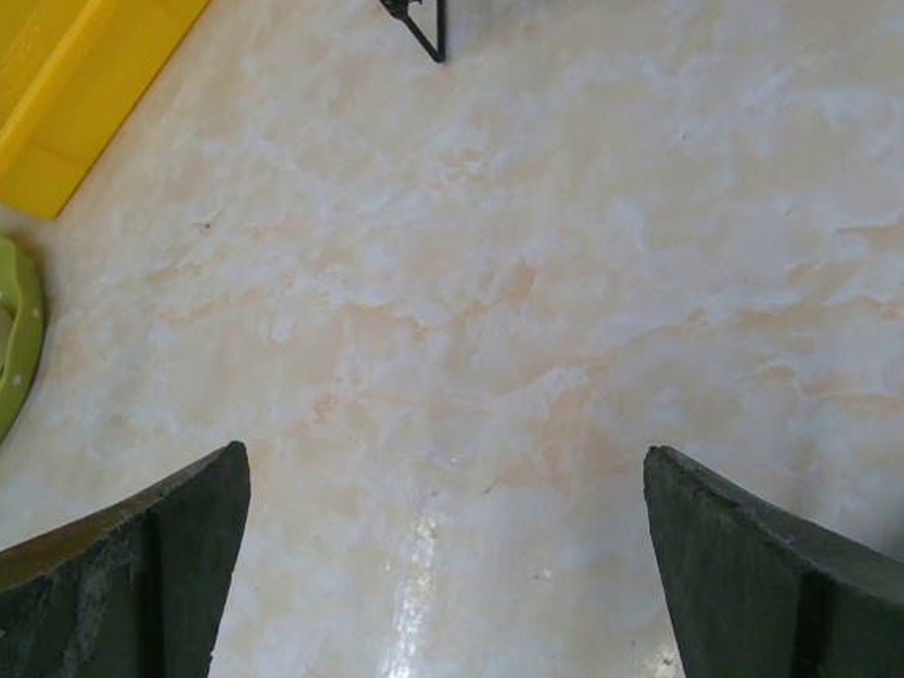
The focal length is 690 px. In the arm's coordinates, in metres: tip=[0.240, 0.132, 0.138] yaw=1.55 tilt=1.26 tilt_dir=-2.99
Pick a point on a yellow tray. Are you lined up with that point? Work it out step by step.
Yellow tray: at (84, 37)
Spot straight below the gripper: (610, 524)
Offset right in the picture ≈ -0.289 m
Offset up in the picture ≈ 0.306 m
Picture right, in the arm's axes = (cos(yaw), sin(yaw)) = (cos(1.55), sin(1.55)) = (0.021, 1.000)
Picture up, in the arm's axes = (-sin(yaw), cos(yaw)) = (-1.000, 0.021)
Move = offset right × picture right + offset up × picture up = -0.289 × (0.021, 1.000) + 0.306 × (-1.000, 0.021) = (-0.312, -0.283) m
New position = tip + move = (0.240, 0.132) + (-0.312, -0.283) = (-0.072, -0.151) m
Length of the move = √((-0.312)² + (-0.283)²) = 0.421 m
Lined up (within 0.02 m)? 0.421 ≥ 0.02, so no
